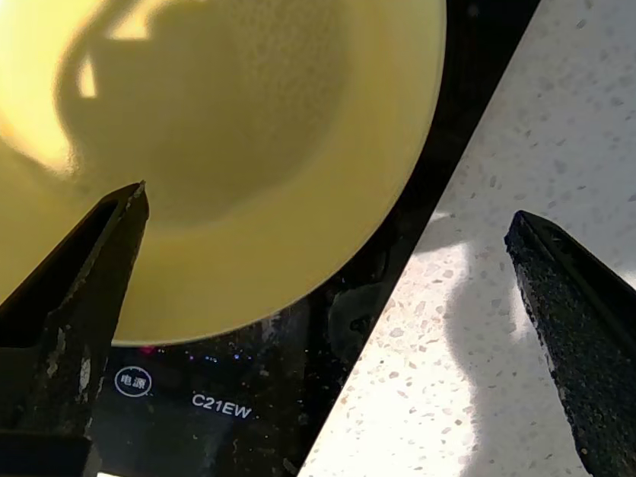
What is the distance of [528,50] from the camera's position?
0.489 feet

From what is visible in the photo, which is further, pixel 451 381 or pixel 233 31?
pixel 451 381

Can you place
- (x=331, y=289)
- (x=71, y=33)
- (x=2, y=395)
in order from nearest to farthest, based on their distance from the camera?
1. (x=2, y=395)
2. (x=71, y=33)
3. (x=331, y=289)

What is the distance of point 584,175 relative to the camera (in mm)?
166

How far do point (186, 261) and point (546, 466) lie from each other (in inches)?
6.73

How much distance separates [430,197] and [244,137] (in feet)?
0.203

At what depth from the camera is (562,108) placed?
0.514 ft

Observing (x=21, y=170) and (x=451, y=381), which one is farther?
(x=451, y=381)

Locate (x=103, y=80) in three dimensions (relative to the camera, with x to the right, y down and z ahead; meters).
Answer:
(-0.062, -0.045, 0.137)

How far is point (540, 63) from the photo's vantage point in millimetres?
151

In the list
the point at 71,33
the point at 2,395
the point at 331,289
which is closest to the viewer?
the point at 2,395

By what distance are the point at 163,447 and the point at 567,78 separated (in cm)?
18.3

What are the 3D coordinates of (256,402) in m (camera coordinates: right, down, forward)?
(-0.022, 0.059, 0.177)

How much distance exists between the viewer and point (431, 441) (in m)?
0.197

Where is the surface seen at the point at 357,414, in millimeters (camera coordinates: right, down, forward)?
(14, 66, 188)

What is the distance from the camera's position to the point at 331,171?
0.464 feet

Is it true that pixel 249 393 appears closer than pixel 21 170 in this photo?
No

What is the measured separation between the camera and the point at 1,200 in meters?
0.129

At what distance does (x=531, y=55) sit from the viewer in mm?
150

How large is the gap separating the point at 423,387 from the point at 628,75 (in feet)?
0.403

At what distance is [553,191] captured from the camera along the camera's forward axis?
166mm

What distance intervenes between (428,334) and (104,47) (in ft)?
0.459
